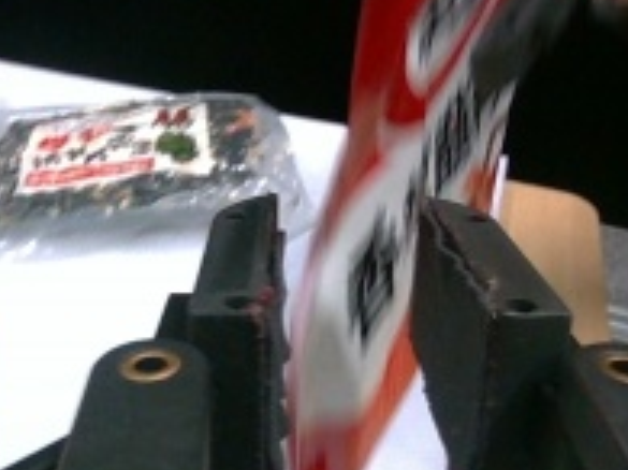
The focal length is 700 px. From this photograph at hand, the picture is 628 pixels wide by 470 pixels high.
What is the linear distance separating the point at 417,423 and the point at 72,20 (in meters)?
0.971

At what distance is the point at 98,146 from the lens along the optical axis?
1.446 ft

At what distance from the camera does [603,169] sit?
123.3 cm

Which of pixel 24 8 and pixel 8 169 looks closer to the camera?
pixel 8 169

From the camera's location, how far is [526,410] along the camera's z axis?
3.13 inches

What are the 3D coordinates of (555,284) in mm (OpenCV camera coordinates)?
(153, 32, 450)

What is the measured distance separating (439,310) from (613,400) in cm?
3.0

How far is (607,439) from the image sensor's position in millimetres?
64

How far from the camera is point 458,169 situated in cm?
17.4

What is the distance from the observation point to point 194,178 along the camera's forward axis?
0.413 metres

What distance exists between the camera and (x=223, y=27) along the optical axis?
39.49 inches

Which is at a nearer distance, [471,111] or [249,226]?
[249,226]

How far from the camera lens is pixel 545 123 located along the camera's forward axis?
1.205 metres

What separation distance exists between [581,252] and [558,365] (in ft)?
1.419

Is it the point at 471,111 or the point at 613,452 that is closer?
the point at 613,452

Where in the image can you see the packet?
[407, 172]

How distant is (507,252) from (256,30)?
0.955 m

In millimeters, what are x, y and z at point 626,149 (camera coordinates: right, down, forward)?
(525, -144, 1199)
